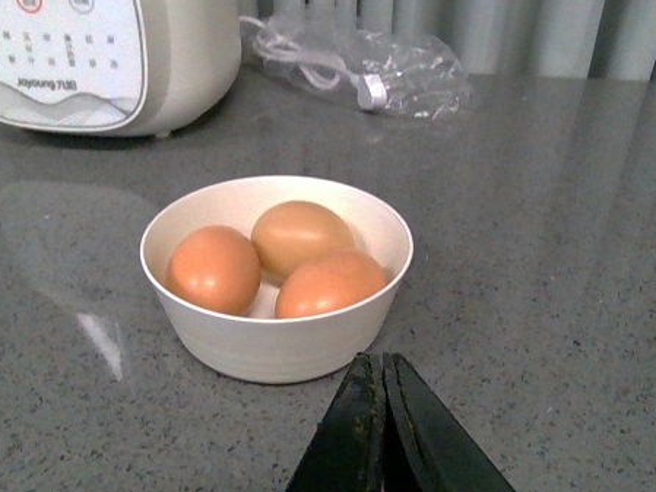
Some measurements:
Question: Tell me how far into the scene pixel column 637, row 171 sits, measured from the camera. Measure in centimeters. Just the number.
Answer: 44.7

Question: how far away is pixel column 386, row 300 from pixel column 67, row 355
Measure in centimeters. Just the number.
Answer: 14.5

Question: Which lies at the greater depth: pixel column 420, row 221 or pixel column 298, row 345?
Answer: pixel column 420, row 221

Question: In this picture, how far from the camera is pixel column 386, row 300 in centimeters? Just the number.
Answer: 23.6

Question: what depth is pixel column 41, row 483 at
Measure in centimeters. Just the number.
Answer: 20.4

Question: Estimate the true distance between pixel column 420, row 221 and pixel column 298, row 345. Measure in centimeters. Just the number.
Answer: 17.4

